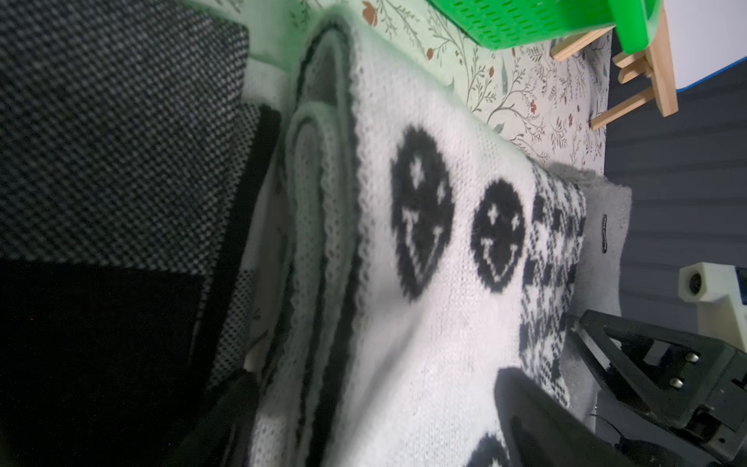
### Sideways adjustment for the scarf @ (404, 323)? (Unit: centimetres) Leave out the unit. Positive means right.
1.2

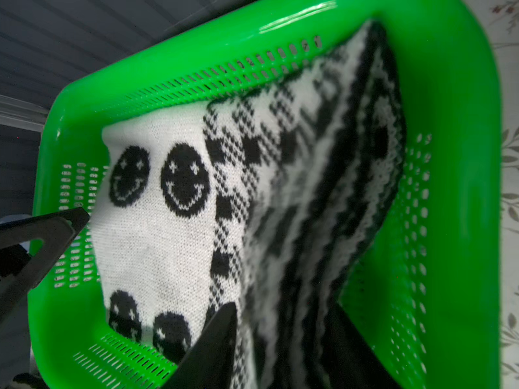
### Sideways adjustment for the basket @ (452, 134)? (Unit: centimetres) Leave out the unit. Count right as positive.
6.0

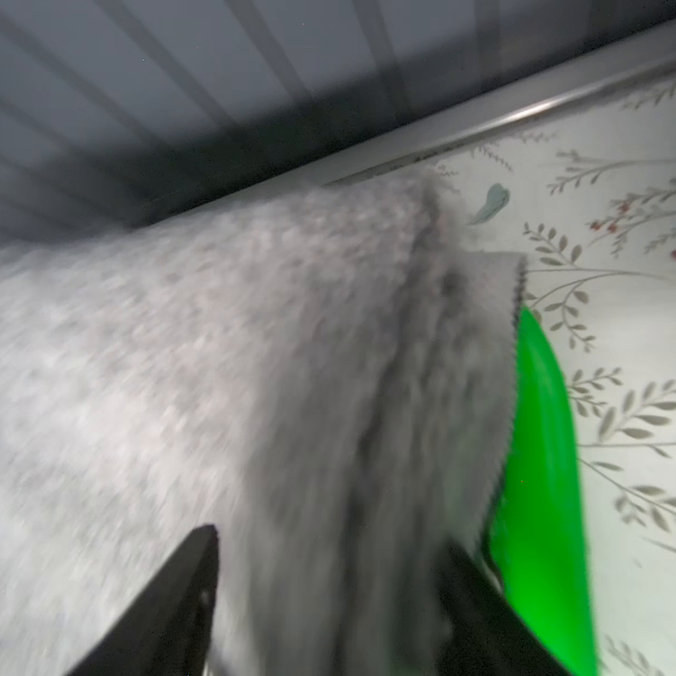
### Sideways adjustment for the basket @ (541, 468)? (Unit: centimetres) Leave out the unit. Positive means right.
5.7

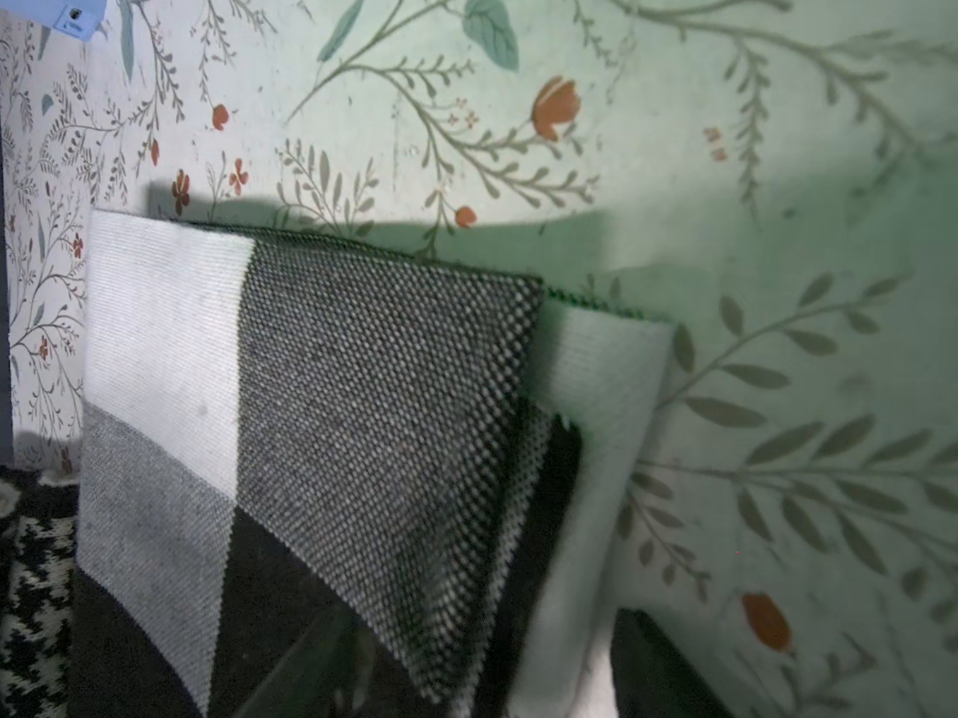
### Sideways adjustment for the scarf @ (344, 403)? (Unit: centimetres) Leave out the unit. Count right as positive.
-3.6

